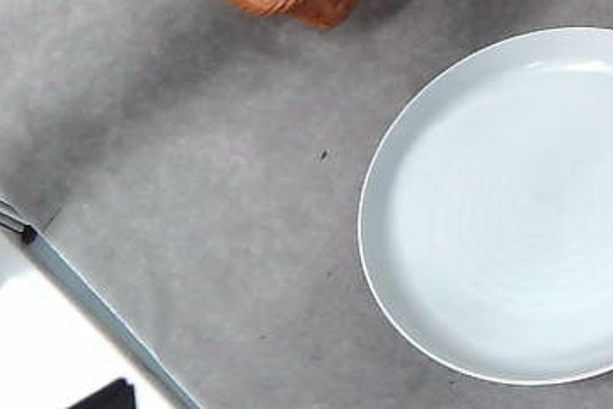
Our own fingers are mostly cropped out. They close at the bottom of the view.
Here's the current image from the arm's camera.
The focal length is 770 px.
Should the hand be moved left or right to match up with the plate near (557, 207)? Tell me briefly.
Right, judging by the image.

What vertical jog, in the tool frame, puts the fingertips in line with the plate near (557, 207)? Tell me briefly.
The gripper should go 6 cm down.

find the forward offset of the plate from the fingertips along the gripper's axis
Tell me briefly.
About 24 cm, forward only.

